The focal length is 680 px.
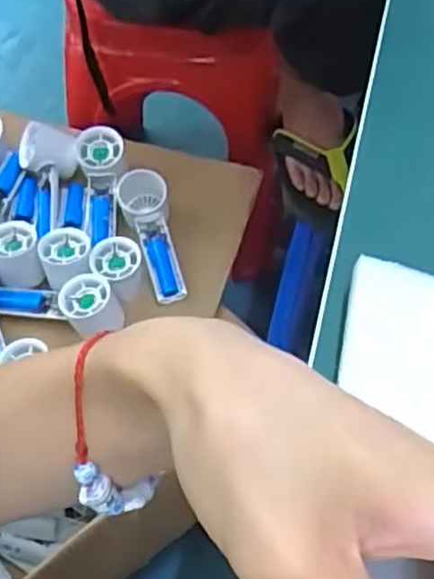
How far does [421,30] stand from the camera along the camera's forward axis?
36.0 cm

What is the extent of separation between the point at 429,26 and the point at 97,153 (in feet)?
1.811

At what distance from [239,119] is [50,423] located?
0.766 metres

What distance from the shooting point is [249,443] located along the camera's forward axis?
15.7cm

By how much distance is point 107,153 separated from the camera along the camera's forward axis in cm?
85.2

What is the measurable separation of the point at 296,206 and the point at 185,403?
0.706m

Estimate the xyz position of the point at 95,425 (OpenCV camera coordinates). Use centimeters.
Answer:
(-3.8, 4.3, 20.8)

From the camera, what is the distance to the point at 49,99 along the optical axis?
4.539 ft

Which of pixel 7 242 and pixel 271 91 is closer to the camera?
pixel 7 242

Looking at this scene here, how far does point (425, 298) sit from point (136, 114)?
1.146 metres

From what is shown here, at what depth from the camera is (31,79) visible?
139.9cm

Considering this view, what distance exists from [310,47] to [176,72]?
0.327 meters

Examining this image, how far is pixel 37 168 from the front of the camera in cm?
86.3

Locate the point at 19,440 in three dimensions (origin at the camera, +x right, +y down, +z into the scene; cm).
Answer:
(-6.6, 5.2, 22.5)

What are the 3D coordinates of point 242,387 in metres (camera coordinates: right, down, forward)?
(0.006, 0.025, 0.165)

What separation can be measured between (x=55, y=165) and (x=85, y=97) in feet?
0.434

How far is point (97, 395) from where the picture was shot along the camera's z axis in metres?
0.204

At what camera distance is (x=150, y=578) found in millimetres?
850

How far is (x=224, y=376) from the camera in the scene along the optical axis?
0.169m
